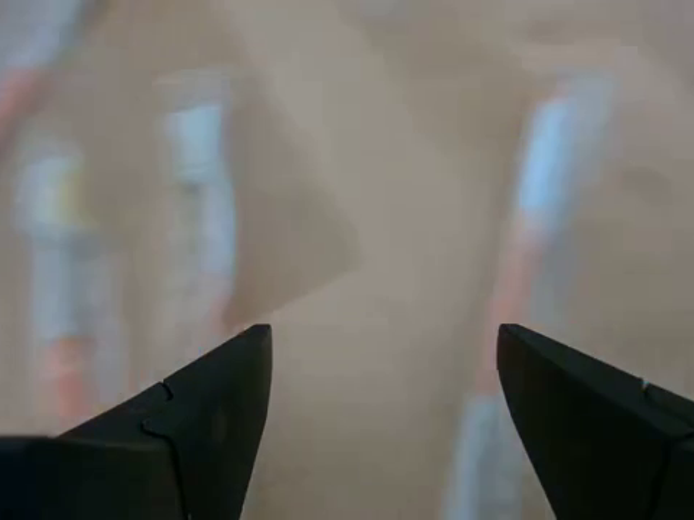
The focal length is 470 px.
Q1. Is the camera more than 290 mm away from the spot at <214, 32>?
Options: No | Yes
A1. No

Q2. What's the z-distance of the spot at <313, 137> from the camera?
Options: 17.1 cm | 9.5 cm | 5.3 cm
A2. 17.1 cm

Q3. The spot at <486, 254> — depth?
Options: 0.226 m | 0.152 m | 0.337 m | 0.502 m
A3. 0.152 m

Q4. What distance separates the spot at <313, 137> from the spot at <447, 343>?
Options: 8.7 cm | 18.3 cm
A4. 8.7 cm

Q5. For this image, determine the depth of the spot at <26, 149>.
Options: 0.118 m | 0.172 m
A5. 0.172 m

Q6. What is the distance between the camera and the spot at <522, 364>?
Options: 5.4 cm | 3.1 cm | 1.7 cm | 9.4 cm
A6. 9.4 cm

